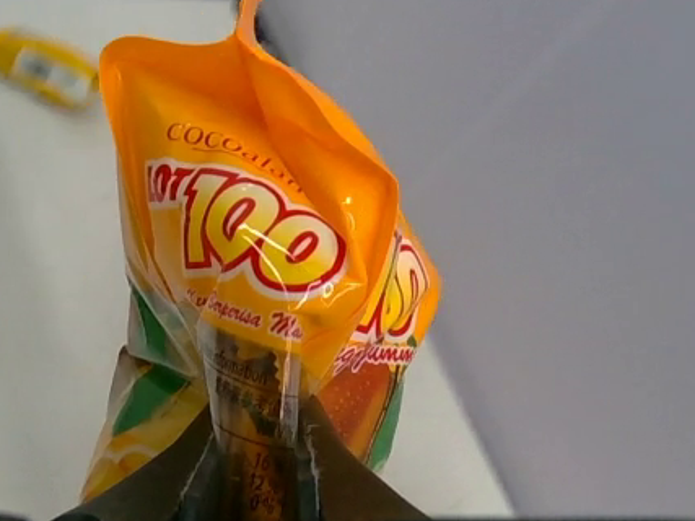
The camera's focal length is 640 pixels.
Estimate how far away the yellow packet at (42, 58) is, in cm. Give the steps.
True size ≈ 5.6 cm
Endpoints: (24, 92), (53, 39)
Apparent size = √((53 − 24)² + (92 − 39)²) = 60 px
Distance = focal length × true size ÷ apparent size = 640 × 5.6 ÷ 60 = 59.7 cm
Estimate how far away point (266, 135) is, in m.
0.127
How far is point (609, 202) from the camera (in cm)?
50.5
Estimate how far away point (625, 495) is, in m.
0.552
